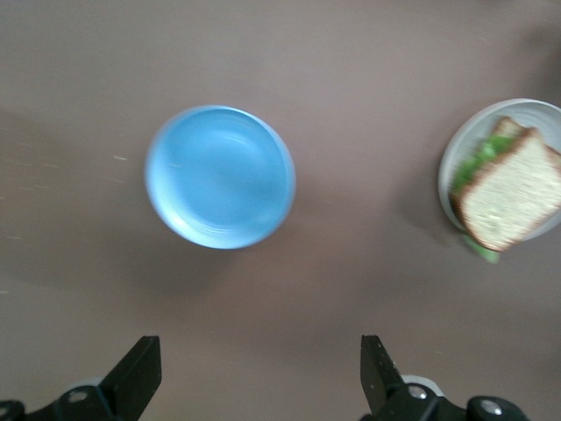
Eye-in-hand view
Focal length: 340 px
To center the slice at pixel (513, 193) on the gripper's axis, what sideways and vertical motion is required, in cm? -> Right by 31.8 cm / up by 6.5 cm.
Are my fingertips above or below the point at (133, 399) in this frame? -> Above.
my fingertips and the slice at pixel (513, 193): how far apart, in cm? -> ~43.8 cm.
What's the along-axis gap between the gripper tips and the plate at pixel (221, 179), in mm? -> ~328 mm.
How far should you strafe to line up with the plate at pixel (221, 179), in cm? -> Left by 7.9 cm.
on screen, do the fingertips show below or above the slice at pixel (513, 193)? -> Below.
